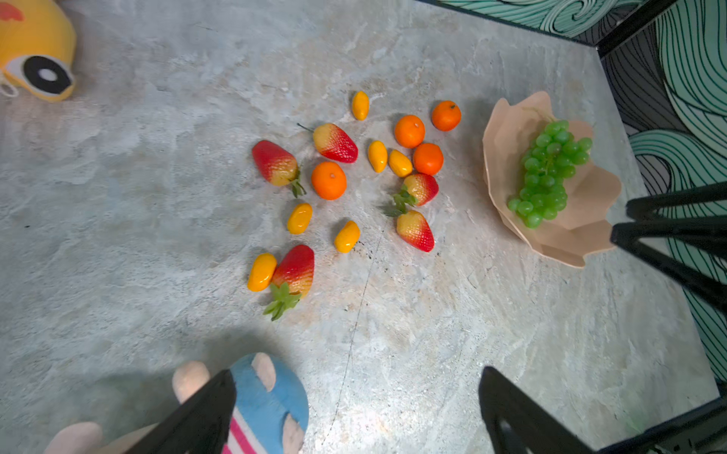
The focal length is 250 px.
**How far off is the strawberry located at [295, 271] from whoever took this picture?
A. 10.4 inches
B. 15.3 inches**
A.

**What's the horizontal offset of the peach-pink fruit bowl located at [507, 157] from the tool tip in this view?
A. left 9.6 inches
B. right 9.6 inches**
B.

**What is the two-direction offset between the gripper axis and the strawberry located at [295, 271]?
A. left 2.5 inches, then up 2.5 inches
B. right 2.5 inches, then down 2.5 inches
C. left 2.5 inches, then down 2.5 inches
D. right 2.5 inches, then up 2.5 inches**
C.

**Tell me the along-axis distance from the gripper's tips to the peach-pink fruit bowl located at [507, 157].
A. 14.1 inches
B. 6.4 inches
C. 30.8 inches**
A.

